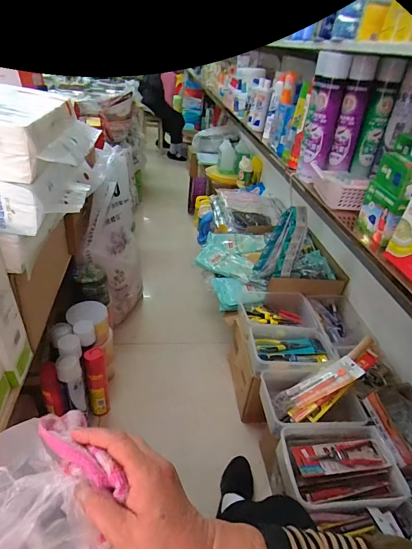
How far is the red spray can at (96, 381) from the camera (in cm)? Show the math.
Opposite edges: (93, 347), (101, 416)
Actual size ≈ 22.6 cm
Size in the image = √((101 - 93)² + (416 - 347)²) = 69 px
Focal length ≈ 340 px
Distance = focal length × actual size / size in the image = 340 × 22.6 / 69 = 111.4 cm
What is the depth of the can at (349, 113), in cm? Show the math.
Opposite edges: (366, 55), (337, 171)
Actual size ≈ 34.6 cm
Size in the image = √((366 - 337)² + (171 - 55)²) = 120 px
Distance = focal length × actual size / size in the image = 340 × 34.6 / 120 = 98.0 cm
